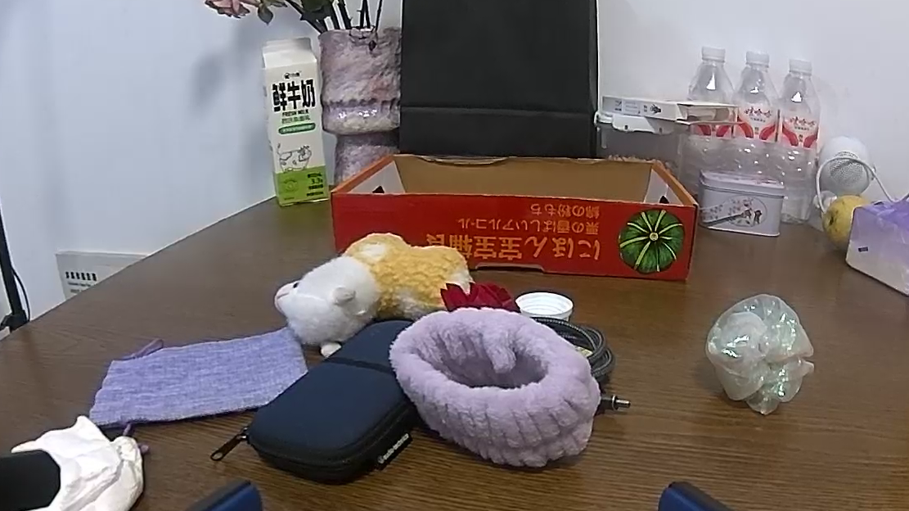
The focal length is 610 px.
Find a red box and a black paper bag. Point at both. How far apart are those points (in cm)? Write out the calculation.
Red box: pixel (558, 215), depth ≈ 50.6 cm
Black paper bag: pixel (499, 42), depth ≈ 69.1 cm
Gap across the image ≈ 26.8 cm
Depth gap = 69.1 − 50.6 = 18.5 cm
Distance = √(gap across the image² + depth gap²) = √(26.8² + 18.5²) = 32.6 cm
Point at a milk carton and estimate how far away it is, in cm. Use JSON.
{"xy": [290, 60], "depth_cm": 73.5}
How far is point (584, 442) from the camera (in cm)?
28.1
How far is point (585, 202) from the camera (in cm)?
49.7
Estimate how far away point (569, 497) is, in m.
0.27
